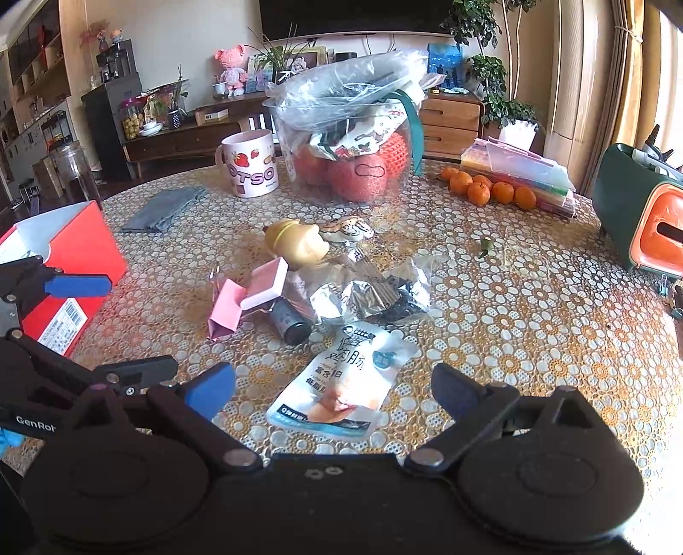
viewer distance to point column 269, row 365 (inches) ... 9.5
measured depth of point column 100, row 478 (inches) ... 1.6
sensor-to-point column 473, row 236 distance (inches) ... 13.9
distance from point column 147, row 51 to point column 100, row 478 (inches) ... 112.5
point column 394, row 325 distance to camera (inches) ... 10.3
line length point column 127, row 115 to point column 357, row 20 (inches) ... 69.5
point column 127, row 115 z-depth (inches) ... 69.1
